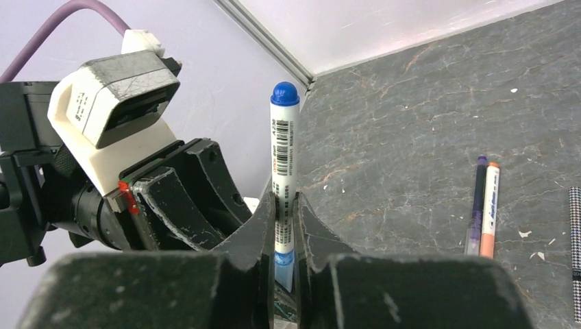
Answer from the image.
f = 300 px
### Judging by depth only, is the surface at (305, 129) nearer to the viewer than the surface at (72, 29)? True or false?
false

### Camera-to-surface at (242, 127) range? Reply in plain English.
29.9 inches or so.

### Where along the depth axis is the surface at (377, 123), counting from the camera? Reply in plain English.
Roughly 21.8 inches.

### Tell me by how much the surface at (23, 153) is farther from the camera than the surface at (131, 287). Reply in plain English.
It's 6.3 inches deeper.

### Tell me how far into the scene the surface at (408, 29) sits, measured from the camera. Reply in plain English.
Around 23.3 inches.

